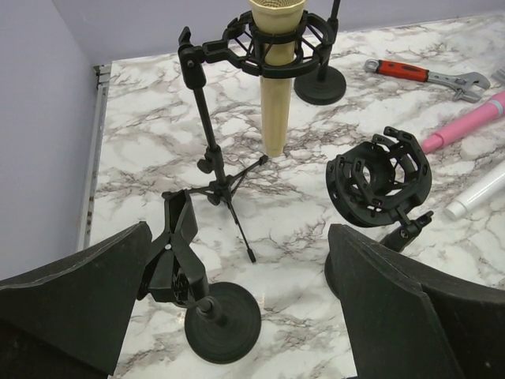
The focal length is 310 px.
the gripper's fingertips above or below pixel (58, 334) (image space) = above
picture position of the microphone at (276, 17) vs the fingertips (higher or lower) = higher
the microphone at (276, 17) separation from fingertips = 191 millimetres
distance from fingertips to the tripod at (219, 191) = 331 millimetres
